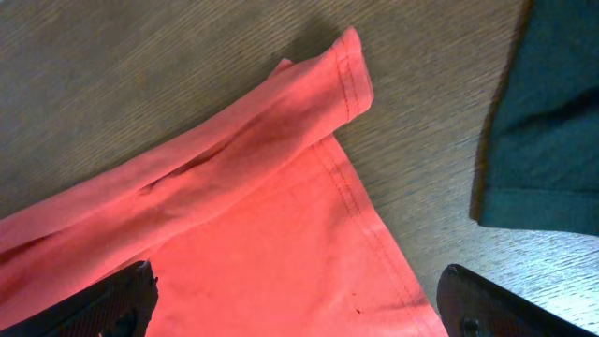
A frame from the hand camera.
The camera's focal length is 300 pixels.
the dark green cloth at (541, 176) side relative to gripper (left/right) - Right.
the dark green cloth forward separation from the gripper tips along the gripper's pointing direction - 8 cm.
